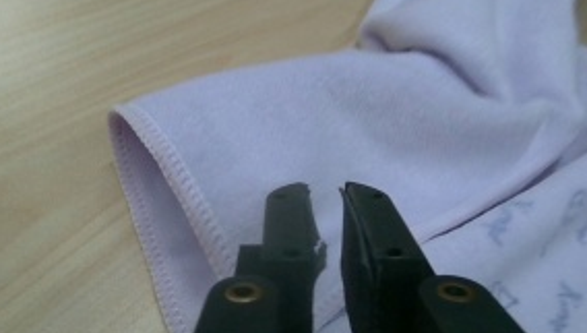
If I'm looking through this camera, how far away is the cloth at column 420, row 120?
The depth is 17.8 centimeters.
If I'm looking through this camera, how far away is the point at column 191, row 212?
The depth is 11.0 centimeters.
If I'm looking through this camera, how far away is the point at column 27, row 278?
The depth is 13.4 centimeters.
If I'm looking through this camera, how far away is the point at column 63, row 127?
The depth is 17.0 centimeters.
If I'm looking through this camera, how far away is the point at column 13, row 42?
The depth is 19.0 centimeters.
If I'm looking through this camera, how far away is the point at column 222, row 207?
The depth is 11.3 centimeters.
